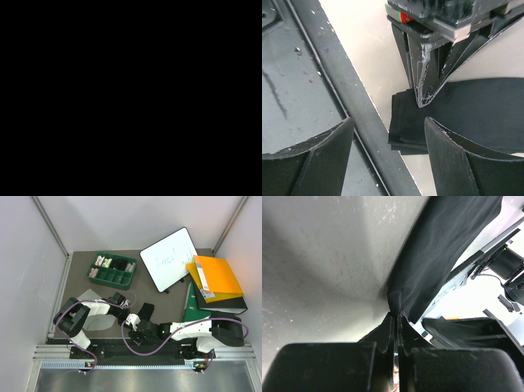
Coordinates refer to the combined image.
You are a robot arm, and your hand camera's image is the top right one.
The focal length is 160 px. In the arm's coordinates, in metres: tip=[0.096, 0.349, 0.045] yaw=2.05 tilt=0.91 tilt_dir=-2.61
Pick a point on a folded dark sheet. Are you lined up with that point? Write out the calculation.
Folded dark sheet: at (474, 110)
Where the gripper would land if lowered vertically: (390, 118)
Error right in the picture ≈ 0.094 m
Error up in the picture ≈ 0.010 m
Picture right, in the arm's axes = (cos(yaw), sin(yaw)) = (cos(2.05), sin(2.05)) = (-0.461, 0.887)
Picture up, in the arm's axes = (-sin(yaw), cos(yaw)) = (-0.887, -0.461)
Move = error right · picture right + error up · picture up = 0.094 · (-0.461, 0.887) + 0.010 · (-0.887, -0.461) = (-0.052, 0.079) m
New position = tip + move = (0.096, 0.349) + (-0.052, 0.079) = (0.044, 0.428) m
Length of the move = √((-0.052)² + 0.079²) = 0.095 m
Lined up (within 0.02 m)? 0.095 ≥ 0.02, so no
